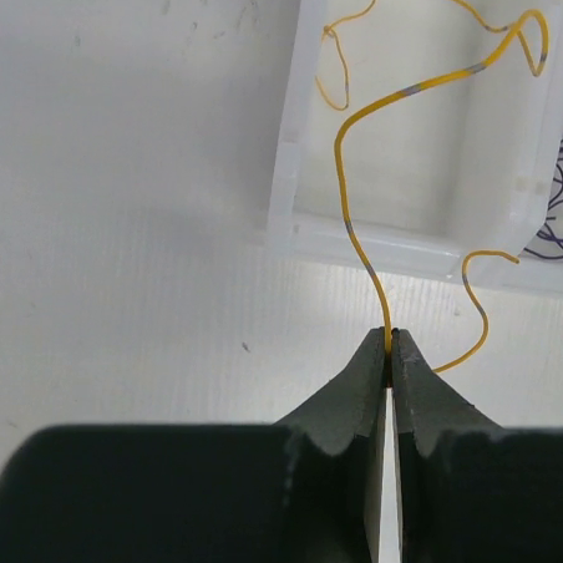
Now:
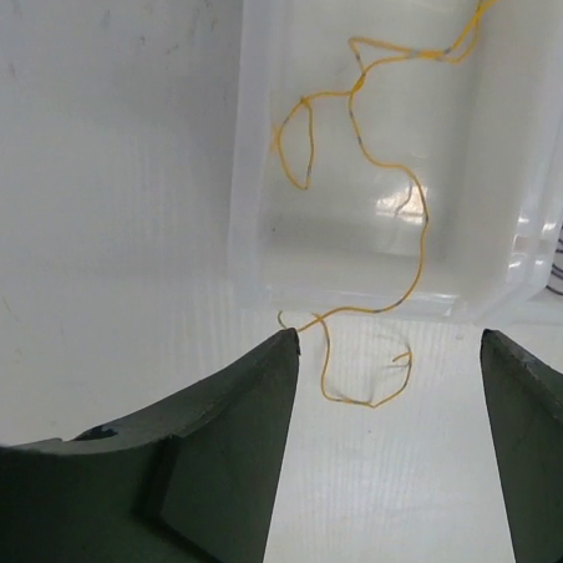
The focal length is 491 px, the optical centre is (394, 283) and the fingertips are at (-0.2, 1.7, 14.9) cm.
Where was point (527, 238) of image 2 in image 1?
[526, 180]
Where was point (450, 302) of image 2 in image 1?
[453, 259]
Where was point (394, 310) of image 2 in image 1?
[401, 266]
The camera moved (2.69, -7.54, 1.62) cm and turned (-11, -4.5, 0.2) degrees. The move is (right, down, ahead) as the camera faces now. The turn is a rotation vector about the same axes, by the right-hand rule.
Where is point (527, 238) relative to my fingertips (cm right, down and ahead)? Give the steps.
Match in image 1: (526, 180)
Lens distortion: small
With the camera's turn undone = (526, 180) rotated by (11, 4.5, -0.2) degrees = (578, 71)
Parallax in y = 71 - 238 = -167 px
Pixels from centre = 71 - 283 = -212 px
Depth = (focal length * move down - pixels from centre * move ahead) / parallax = (491 * (-7.54) - (-212) * 1.62) / (-167) = (-3702.14 - (-343.44)) / (-167) = -3358.7 / (-167) = 20.1 cm
Right of the camera = (x - centre x) * depth / focal length = (527 - 394) * 20.1 / 491 = 5.4 cm
Down from the camera = (y - centre y) * depth / focal length = (238 - 283) * 20.1 / 491 = -1.8 cm
Offset = (right, down, depth) - fingertips = (5.4, -1.8, 20.1) - (-0.2, 1.7, 14.9) = (5.6, -3.5, 5.2) cm
Between the fingers? no
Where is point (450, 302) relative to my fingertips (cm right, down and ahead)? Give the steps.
Match in image 1: (453, 259)
Lens distortion: small
With the camera's turn undone = (453, 259) rotated by (11, 4.5, -0.2) degrees = (495, 161)
Parallax in y = 161 - 302 = -141 px
Pixels from centre = 161 - 283 = -122 px
Depth = (focal length * move down - pixels from centre * move ahead) / parallax = (491 * (-7.54) - (-122) * 1.62) / (-141) = (-3702.14 - (-197.64)) / (-141) = -3504.5 / (-141) = 24.9 cm
Right of the camera = (x - centre x) * depth / focal length = (450 - 394) * 24.9 / 491 = 2.8 cm
Down from the camera = (y - centre y) * depth / focal length = (302 - 283) * 24.9 / 491 = 1.0 cm
Offset = (right, down, depth) - fingertips = (2.8, 1.0, 24.9) - (-0.2, 1.7, 14.9) = (3.0, -0.7, 10.0) cm
Between the fingers? no
